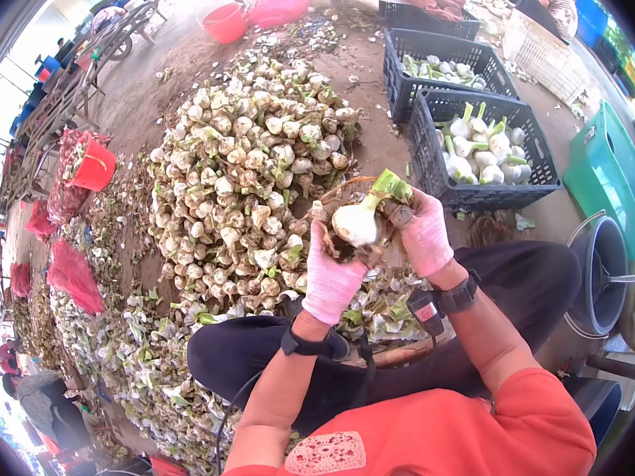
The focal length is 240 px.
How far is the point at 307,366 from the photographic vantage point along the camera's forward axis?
291 millimetres

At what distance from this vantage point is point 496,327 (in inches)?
9.52

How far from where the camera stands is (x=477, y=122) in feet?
1.62

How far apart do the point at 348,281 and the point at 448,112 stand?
2.141 feet

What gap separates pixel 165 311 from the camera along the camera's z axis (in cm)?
76.1

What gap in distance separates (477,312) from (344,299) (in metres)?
0.18

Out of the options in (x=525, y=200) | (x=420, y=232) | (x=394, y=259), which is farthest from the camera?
(x=525, y=200)

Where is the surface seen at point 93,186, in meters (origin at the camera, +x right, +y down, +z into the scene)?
(-1.128, -0.258, 0.821)

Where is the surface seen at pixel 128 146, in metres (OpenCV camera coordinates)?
(-1.039, -0.501, 0.972)

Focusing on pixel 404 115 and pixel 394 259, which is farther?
pixel 404 115

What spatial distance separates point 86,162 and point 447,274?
137.1 cm

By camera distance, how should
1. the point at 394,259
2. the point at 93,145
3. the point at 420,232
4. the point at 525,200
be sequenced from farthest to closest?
1. the point at 93,145
2. the point at 525,200
3. the point at 394,259
4. the point at 420,232

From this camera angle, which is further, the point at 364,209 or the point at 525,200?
the point at 525,200

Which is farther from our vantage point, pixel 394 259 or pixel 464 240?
pixel 464 240

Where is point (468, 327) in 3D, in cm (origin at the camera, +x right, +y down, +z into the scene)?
(20.1, 11.8, 26.2)

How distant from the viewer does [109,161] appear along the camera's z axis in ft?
2.82

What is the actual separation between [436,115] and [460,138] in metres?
0.16

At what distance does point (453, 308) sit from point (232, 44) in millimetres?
1470

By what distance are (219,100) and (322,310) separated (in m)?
0.62

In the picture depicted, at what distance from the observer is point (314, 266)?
0.30 metres

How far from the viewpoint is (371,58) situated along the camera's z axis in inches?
31.62

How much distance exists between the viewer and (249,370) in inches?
11.55

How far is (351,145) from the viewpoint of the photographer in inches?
29.04
